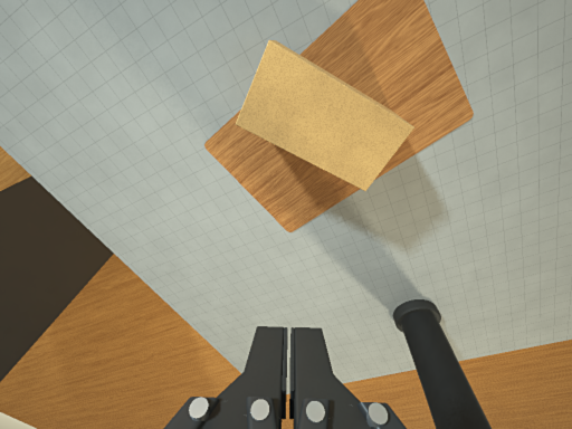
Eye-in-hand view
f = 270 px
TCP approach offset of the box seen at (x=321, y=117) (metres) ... 0.23
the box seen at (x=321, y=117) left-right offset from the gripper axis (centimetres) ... right 3
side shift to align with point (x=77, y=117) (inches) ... left 12
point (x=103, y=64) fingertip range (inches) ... 16
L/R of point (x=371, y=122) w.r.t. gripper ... right
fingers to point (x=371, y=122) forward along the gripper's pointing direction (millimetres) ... 233
